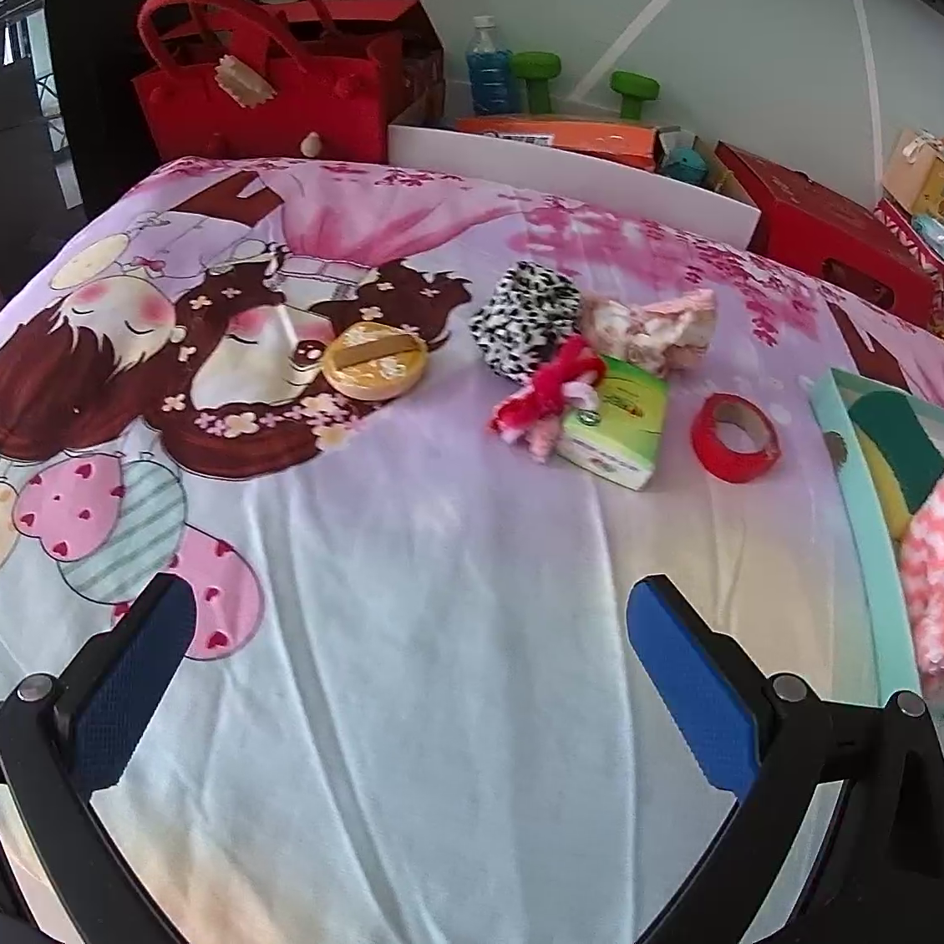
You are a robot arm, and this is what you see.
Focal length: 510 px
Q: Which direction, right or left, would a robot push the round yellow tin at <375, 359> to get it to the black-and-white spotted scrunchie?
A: right
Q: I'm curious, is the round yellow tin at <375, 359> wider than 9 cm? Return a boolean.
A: false
